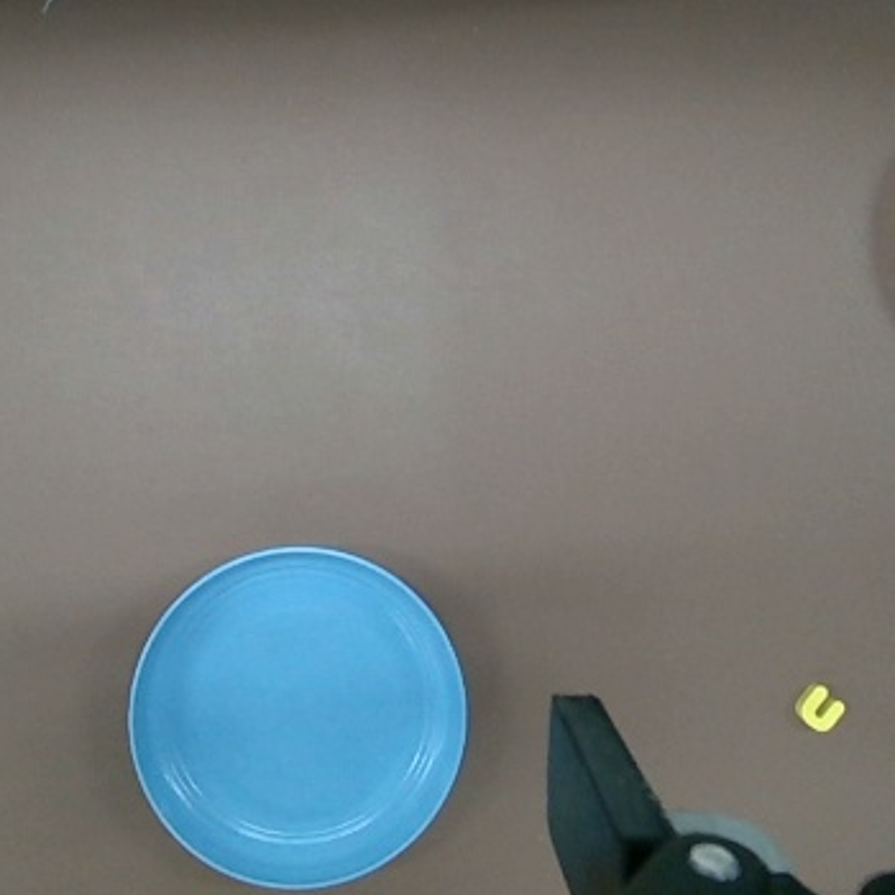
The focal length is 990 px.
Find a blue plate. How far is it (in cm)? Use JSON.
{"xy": [300, 701], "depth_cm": 60.0}
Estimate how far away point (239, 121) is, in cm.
62.4
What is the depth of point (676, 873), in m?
0.10
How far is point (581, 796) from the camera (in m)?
0.13
